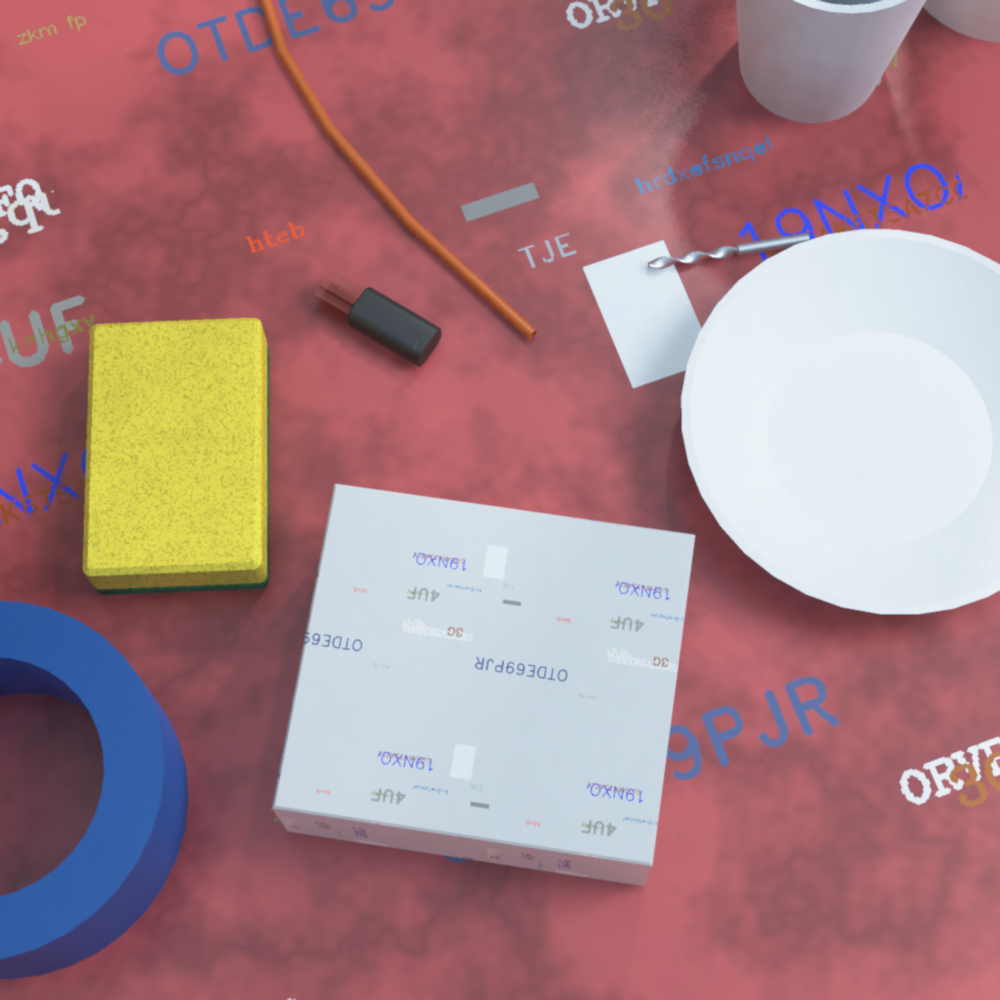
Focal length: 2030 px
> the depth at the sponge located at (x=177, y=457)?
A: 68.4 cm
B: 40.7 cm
A
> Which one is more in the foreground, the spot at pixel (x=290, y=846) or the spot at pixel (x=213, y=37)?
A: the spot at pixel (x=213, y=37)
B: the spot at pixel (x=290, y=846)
B
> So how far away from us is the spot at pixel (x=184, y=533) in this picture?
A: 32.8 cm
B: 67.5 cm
B
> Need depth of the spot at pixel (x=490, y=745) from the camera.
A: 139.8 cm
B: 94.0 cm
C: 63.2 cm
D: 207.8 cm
C
